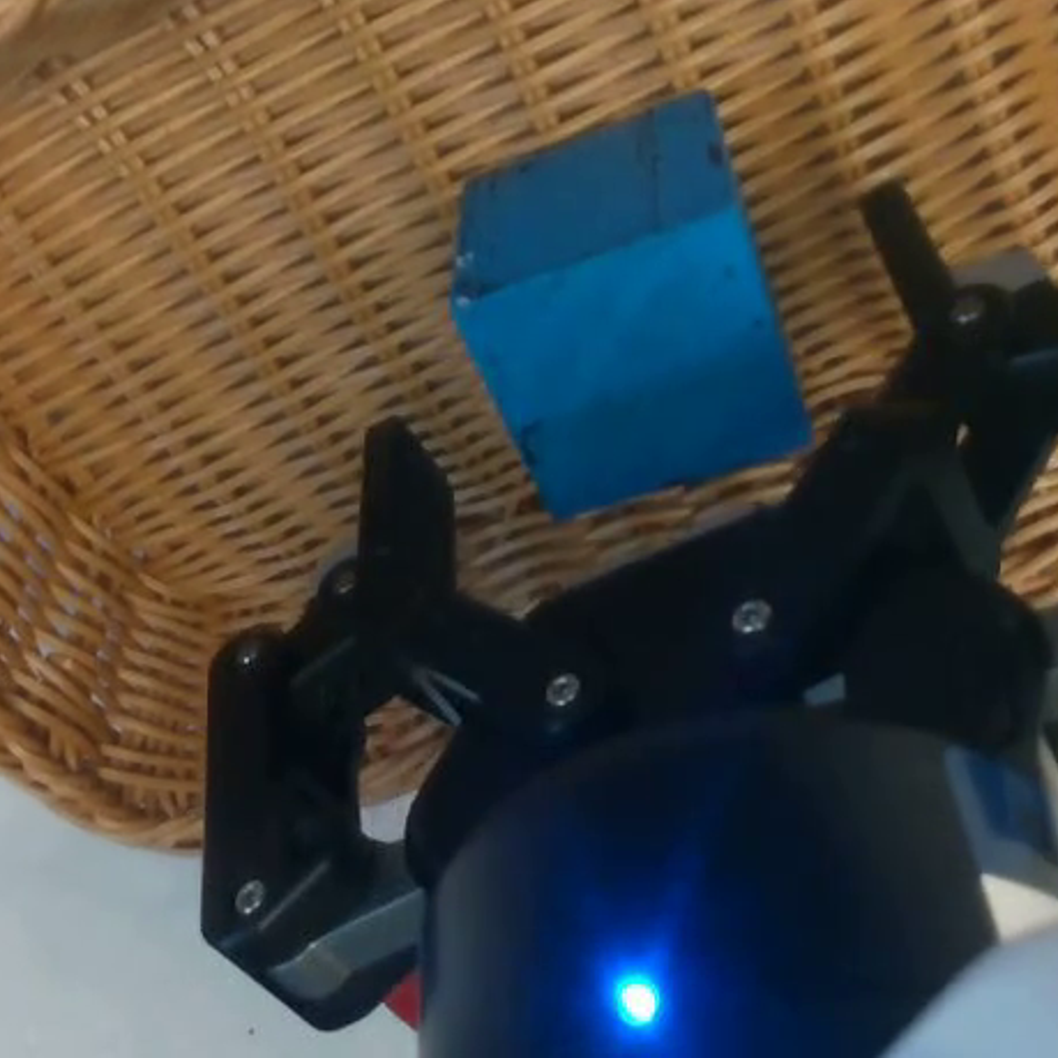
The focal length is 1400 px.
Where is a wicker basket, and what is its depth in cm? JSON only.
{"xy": [5, 367], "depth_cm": 30.1}
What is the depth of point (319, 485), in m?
0.316
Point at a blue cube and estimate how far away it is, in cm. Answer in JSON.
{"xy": [632, 312], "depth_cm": 23.0}
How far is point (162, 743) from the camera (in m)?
0.331
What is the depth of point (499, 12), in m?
0.253
